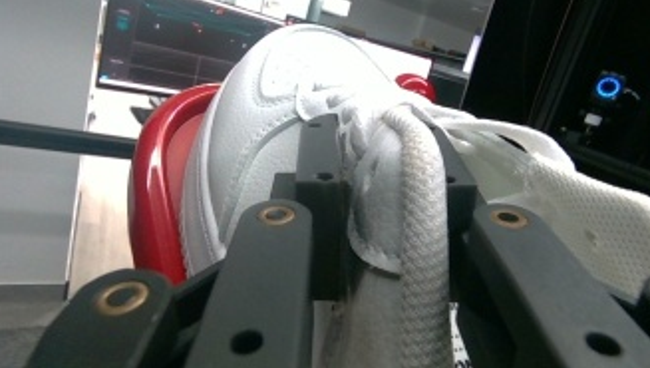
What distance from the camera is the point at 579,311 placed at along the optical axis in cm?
5.8

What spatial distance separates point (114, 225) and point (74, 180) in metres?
0.665

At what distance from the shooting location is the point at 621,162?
3.655 feet

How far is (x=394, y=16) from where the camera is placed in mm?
4180

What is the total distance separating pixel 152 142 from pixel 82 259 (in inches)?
73.53

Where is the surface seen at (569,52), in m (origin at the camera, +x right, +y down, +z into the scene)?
(0.693, -0.372, 1.177)

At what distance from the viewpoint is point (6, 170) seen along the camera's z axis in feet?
4.376

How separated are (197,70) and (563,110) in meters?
1.178

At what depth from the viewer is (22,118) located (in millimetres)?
1291

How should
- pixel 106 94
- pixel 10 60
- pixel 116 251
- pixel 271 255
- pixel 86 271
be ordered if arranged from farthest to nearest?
pixel 116 251 > pixel 86 271 > pixel 106 94 > pixel 10 60 > pixel 271 255

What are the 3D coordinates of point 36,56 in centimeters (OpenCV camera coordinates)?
(-82.7, -36.6, 124.2)

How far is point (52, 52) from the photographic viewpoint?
1256 millimetres

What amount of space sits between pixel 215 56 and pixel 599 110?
1229mm

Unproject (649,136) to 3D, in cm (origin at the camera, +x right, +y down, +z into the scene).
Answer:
(85.5, -12.6, 109.6)

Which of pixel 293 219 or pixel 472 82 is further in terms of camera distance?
pixel 472 82

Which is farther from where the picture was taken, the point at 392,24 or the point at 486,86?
the point at 392,24

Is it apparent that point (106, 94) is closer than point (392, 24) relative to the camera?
Yes

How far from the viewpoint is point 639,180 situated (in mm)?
1073

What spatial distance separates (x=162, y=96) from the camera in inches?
57.53

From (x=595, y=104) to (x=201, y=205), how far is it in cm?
133.9

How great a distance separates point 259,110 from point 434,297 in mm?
108

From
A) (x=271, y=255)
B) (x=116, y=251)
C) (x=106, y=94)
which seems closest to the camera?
(x=271, y=255)

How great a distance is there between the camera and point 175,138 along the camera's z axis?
8.07 inches
